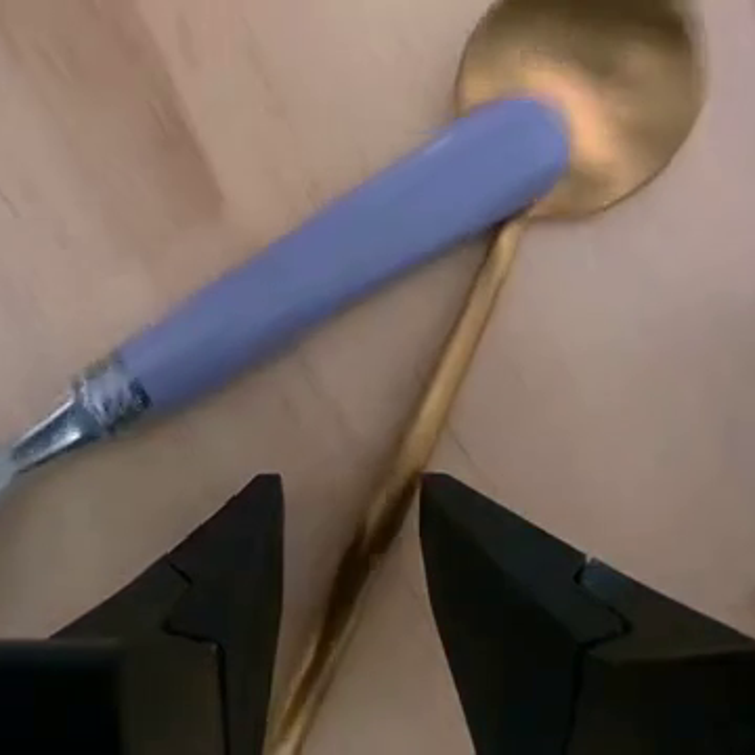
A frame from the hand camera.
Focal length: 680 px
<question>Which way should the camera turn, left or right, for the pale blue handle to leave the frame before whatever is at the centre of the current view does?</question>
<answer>left</answer>
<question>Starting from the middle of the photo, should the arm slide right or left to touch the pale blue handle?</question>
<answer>right</answer>
